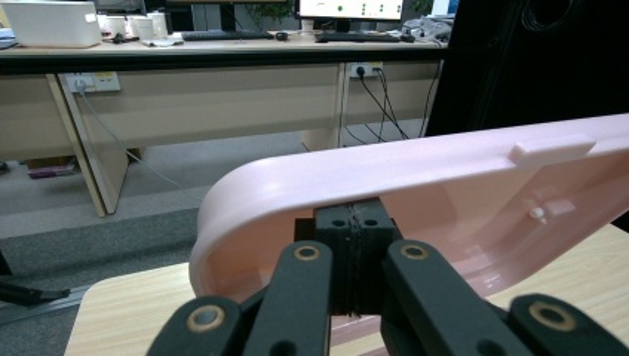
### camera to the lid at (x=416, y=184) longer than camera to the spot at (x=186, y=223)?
No

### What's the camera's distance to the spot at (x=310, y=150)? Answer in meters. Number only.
2.12

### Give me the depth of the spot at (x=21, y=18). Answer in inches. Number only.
44

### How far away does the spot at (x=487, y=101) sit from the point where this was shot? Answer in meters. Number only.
1.28

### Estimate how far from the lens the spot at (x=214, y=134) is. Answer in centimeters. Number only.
151

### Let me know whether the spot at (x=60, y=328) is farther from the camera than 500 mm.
Yes

